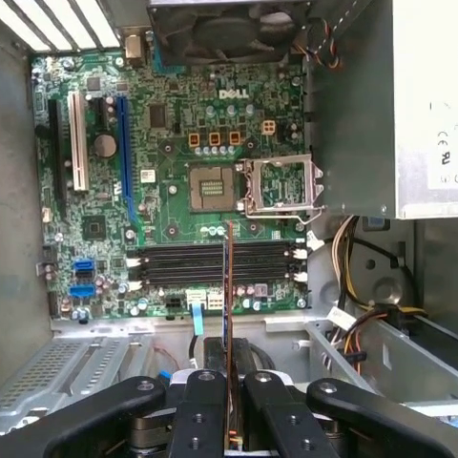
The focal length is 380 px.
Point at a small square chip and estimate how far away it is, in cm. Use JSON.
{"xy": [94, 224], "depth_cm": 34.7}
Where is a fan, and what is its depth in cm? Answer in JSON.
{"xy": [253, 32], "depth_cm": 23.9}
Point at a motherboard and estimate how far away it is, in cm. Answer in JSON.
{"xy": [157, 155], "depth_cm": 34.3}
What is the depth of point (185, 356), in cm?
37.3
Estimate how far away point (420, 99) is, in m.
0.201
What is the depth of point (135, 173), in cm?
34.4
